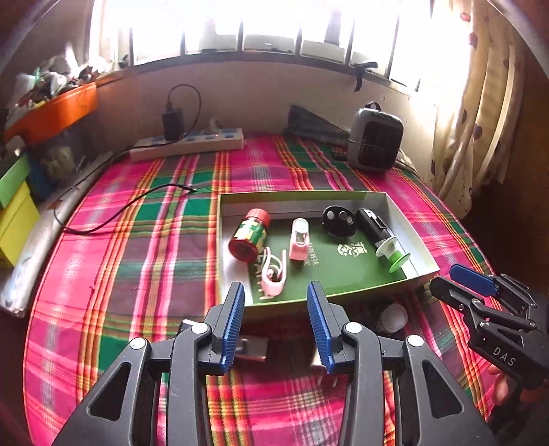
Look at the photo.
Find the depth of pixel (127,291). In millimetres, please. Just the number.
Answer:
179
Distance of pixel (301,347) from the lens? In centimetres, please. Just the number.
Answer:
16.4
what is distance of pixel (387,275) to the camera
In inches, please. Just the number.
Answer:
8.7
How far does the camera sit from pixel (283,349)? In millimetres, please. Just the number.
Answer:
161
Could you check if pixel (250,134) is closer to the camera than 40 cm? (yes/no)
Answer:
No
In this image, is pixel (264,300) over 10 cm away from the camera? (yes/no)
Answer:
Yes
